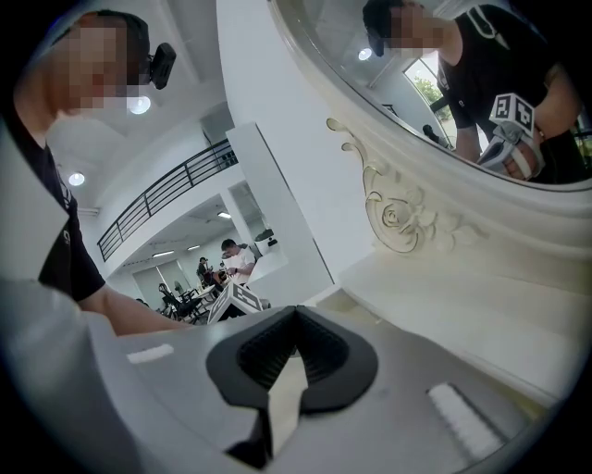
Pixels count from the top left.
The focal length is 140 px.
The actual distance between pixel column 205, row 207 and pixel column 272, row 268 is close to 322 centimeters.
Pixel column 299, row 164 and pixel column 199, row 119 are 472 centimeters apart.
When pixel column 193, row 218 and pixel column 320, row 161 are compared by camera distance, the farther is pixel column 193, row 218.
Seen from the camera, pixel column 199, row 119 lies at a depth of 287 centimeters.
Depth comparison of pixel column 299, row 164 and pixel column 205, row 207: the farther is pixel column 205, row 207.
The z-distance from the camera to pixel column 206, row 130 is 312 centimeters.
